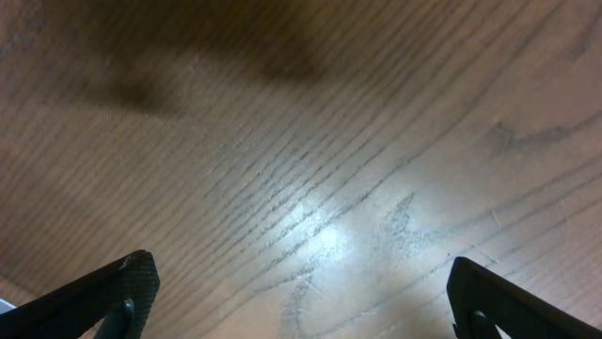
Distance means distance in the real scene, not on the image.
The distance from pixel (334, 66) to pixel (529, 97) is 9.9 cm.
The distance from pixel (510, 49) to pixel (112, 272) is 18.0 cm.
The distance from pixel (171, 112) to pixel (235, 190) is 4.9 cm.
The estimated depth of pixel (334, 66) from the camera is 13.9 cm.
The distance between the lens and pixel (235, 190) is 15.8 cm.
